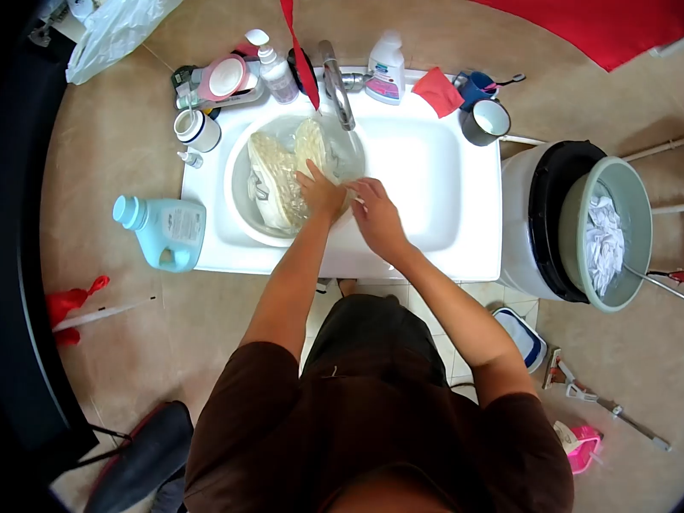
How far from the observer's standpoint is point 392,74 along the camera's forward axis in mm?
426

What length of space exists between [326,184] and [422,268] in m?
0.30

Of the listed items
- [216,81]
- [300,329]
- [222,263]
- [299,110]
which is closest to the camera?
[300,329]

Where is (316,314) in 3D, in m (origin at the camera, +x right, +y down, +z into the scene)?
(-0.119, 0.264, 1.181)

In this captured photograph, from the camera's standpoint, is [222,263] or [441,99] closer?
[441,99]

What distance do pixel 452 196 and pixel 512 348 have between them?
39.5cm

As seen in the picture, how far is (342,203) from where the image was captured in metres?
0.54

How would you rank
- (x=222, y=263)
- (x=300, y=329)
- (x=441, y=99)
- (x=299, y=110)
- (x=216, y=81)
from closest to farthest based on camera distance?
1. (x=300, y=329)
2. (x=216, y=81)
3. (x=441, y=99)
4. (x=299, y=110)
5. (x=222, y=263)

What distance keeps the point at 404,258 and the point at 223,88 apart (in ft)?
1.69

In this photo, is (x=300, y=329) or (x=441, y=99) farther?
(x=441, y=99)

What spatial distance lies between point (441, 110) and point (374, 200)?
0.35 metres

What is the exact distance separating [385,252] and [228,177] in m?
0.43

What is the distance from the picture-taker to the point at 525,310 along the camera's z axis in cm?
133.7

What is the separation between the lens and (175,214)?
0.47 meters

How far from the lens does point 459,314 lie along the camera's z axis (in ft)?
1.13

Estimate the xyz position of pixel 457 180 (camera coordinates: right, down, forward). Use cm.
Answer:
(27.1, -17.8, 56.0)

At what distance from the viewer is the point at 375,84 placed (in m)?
0.48

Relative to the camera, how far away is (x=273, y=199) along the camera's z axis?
22.56 inches

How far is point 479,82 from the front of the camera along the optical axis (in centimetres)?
43.5

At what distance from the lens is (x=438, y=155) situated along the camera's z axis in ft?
1.97

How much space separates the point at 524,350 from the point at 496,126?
1503 mm

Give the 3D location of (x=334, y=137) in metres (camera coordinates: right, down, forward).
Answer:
(-0.025, -0.315, 0.648)
